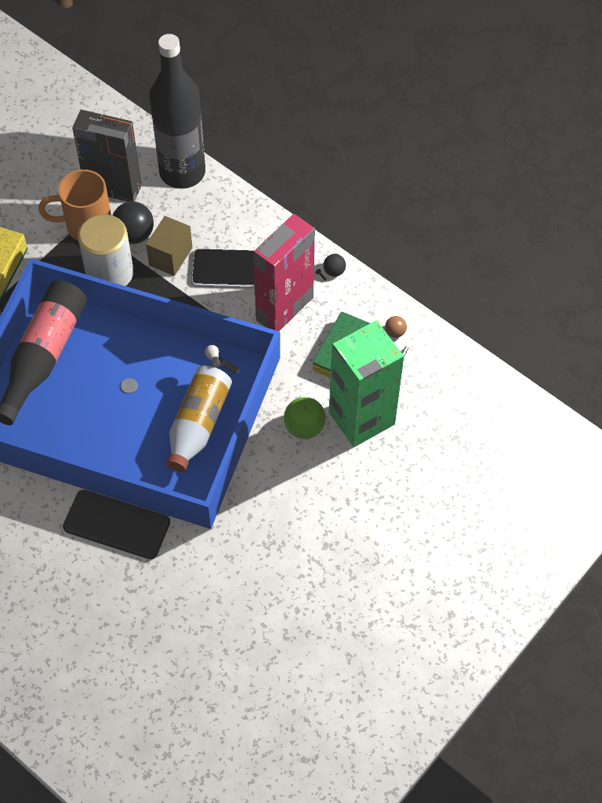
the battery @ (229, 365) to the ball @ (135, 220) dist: 0.9 ft
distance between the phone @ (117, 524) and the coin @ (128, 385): 0.7 ft
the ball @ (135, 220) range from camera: 7.5 ft
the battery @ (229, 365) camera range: 7.2 ft
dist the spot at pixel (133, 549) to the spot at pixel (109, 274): 1.4 ft
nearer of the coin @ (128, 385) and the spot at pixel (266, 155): the coin @ (128, 385)
